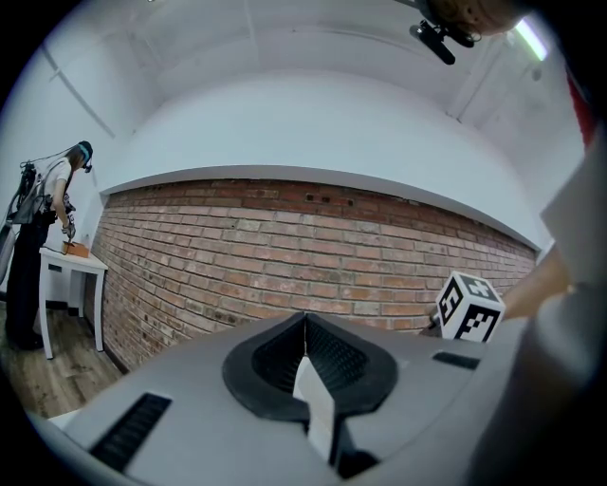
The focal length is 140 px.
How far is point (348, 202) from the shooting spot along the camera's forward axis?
65.8 cm

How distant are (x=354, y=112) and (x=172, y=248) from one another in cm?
133.2

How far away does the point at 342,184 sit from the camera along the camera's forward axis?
2.031 ft

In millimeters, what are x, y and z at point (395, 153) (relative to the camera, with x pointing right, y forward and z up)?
(469, 585, 454)

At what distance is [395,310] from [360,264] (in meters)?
0.259

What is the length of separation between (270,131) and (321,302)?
85.1cm

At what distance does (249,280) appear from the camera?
56.5 cm

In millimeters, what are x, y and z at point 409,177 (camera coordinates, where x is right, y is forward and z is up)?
(486, 540, 298)

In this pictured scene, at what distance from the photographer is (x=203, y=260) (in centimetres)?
59.1

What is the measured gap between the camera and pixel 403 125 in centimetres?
67.2

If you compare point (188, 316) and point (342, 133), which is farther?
point (342, 133)

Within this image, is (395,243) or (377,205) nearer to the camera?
(395,243)

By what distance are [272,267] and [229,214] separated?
34.9 cm

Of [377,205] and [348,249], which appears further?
[377,205]

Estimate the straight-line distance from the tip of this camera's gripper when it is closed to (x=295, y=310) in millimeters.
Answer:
474

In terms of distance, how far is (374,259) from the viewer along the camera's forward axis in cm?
58.1

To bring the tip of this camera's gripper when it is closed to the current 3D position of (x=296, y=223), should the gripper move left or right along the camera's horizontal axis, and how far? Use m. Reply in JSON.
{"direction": "left", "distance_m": 0.040}

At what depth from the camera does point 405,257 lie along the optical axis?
1.900 feet

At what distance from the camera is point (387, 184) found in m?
0.558

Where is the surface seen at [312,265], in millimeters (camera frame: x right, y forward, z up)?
(36, 579, -93)

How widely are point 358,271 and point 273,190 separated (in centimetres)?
54.6

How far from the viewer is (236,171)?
1.982 ft

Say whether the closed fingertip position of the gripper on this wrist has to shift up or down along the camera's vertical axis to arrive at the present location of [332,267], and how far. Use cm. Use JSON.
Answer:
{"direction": "down", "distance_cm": 4.8}

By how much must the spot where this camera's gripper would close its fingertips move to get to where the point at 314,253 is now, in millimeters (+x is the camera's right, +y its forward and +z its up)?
(37, 484, 6)

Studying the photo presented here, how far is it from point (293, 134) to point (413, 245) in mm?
800
